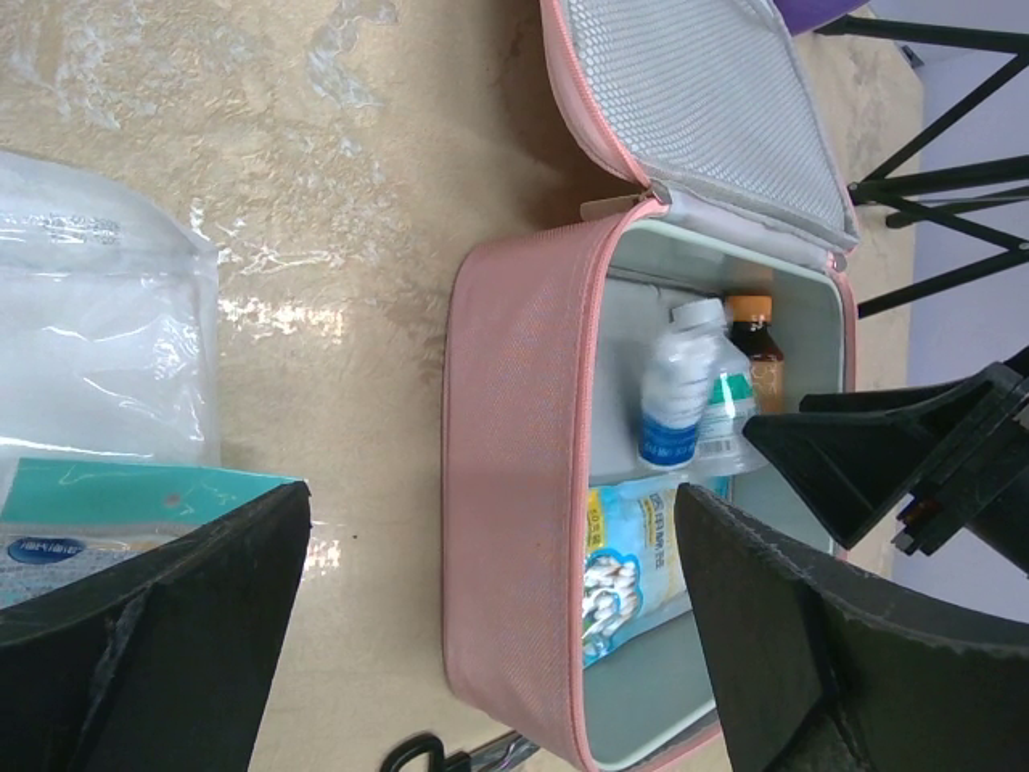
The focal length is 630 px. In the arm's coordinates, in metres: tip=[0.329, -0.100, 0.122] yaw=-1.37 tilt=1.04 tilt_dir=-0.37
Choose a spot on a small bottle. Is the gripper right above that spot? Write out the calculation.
Small bottle: at (751, 309)
Where the gripper would land: (294, 451)
Error right in the image ≈ 0.277 m
Error up in the image ≈ 0.069 m
Image right, in the arm's axes = (cos(yaw), sin(yaw)) = (cos(-1.37), sin(-1.37)) = (0.199, -0.980)
Image up, in the arm's axes = (-sin(yaw), cos(yaw)) = (0.980, 0.199)
Move = error right · image right + error up · image up = 0.277 · (0.199, -0.980) + 0.069 · (0.980, 0.199) = (0.123, -0.258) m
New position = tip + move = (0.329, -0.100) + (0.123, -0.258) = (0.452, -0.358) m
Distance to move = √(0.123² + (-0.258)²) = 0.286 m
Lined up (within 0.02 m)? 0.286 ≥ 0.02, so no
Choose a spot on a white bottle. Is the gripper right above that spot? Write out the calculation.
White bottle: at (680, 369)
Where the gripper would land: (294, 451)
Error right in the image ≈ 0.198 m
Error up in the image ≈ 0.031 m
Image right, in the arm's axes = (cos(yaw), sin(yaw)) = (cos(-1.37), sin(-1.37)) = (0.199, -0.980)
Image up, in the arm's axes = (-sin(yaw), cos(yaw)) = (0.980, 0.199)
Move = error right · image right + error up · image up = 0.198 · (0.199, -0.980) + 0.031 · (0.980, 0.199) = (0.070, -0.188) m
New position = tip + move = (0.329, -0.100) + (0.070, -0.188) = (0.399, -0.288) m
Distance to move = √(0.070² + (-0.188)²) = 0.201 m
Lined up (within 0.02 m)? 0.201 ≥ 0.02, so no
